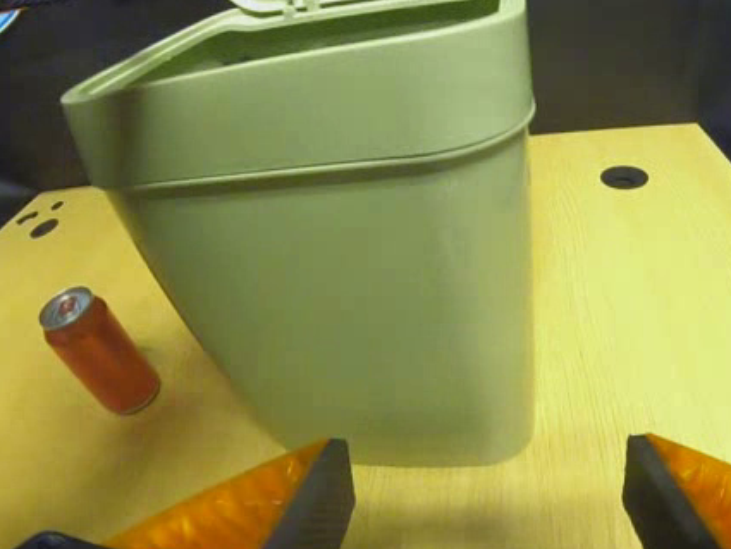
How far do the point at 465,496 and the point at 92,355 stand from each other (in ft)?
1.00

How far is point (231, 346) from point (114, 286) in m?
0.40

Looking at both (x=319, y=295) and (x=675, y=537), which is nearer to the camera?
(x=675, y=537)

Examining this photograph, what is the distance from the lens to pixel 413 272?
0.23 meters

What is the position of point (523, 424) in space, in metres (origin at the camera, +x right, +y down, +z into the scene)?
(0.093, 0.107, 0.319)

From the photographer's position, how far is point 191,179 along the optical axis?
21.4 centimetres

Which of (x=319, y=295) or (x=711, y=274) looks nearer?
(x=319, y=295)

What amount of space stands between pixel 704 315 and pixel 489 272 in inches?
10.85

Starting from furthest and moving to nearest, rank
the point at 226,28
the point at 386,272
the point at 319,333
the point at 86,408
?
1. the point at 86,408
2. the point at 226,28
3. the point at 319,333
4. the point at 386,272

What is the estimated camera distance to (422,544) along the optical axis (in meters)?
0.30

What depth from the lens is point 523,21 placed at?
0.551 ft

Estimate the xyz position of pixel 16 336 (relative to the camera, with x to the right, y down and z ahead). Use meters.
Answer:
(-0.440, 0.099, 0.578)

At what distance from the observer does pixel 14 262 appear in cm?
73.6

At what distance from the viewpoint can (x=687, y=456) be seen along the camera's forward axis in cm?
11.8

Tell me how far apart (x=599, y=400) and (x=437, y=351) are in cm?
17.0

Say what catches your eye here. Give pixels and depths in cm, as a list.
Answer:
- pale green bin (360, 271): 23.3 cm
- orange-red pop can (102, 350): 40.7 cm

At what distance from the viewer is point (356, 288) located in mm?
240

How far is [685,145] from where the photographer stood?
59.9cm
